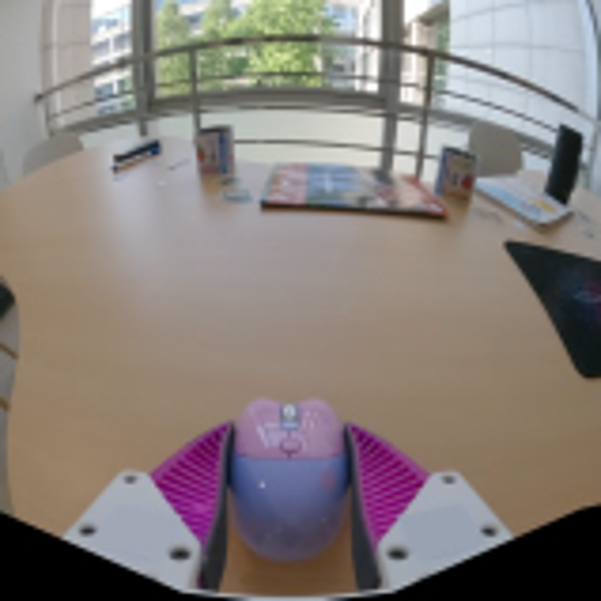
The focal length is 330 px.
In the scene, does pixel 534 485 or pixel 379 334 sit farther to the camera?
pixel 379 334

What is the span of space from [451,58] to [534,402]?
183.6 centimetres

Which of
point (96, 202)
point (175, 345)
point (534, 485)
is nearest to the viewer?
point (534, 485)

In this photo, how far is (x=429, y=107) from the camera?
1473 mm

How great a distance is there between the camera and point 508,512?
0.147 metres

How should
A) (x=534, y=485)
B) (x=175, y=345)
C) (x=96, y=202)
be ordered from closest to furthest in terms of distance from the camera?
(x=534, y=485) < (x=175, y=345) < (x=96, y=202)

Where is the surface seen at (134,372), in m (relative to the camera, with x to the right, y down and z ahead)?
(-0.129, 0.056, 0.231)

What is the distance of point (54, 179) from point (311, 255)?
31.58 inches

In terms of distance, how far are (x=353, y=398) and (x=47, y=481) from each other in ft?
0.758

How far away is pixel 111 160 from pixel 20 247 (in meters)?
0.457

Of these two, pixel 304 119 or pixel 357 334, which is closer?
pixel 357 334

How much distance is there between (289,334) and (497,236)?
14.32 inches

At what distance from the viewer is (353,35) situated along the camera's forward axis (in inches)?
52.76

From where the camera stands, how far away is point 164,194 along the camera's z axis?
50.1 centimetres

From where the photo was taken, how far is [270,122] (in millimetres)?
1697

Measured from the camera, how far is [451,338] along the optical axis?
0.882 ft

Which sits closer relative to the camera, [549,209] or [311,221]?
[311,221]

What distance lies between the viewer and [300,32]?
135.9 centimetres

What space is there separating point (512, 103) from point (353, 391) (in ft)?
6.901

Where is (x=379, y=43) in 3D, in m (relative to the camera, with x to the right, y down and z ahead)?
(0.434, -1.354, 1.301)

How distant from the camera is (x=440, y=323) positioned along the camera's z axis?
283 mm

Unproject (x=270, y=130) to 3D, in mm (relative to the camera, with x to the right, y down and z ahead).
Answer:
(-166, -980, 1724)

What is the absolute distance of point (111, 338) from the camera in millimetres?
256
